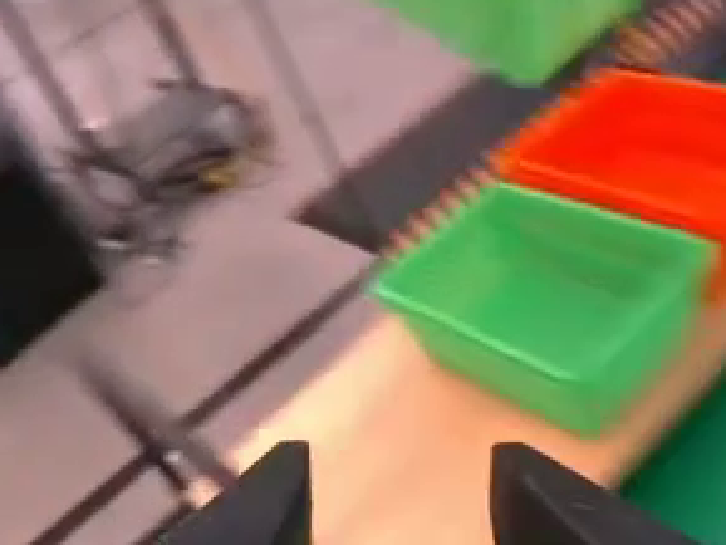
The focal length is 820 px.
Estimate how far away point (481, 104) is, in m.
2.676
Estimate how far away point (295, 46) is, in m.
3.665
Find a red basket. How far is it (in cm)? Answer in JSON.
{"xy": [684, 151], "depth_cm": 53.1}
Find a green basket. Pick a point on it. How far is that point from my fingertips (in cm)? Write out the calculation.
Where the fingertips would meet: pixel (400, 489), depth ≈ 11.0 cm
Green basket: pixel (546, 292), depth ≈ 51.6 cm
Forward = object depth - fingertip depth = 51.6 - 11.0 = 40.6 cm
Right of the fingertips ≈ 13.0 cm
Down from the fingertips ≈ -5.4 cm
Total distance = √(forward² + right² + down²) = √(40.6² + 13.0² + (-5.4)²) = 43.0 cm
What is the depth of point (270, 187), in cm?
280.2
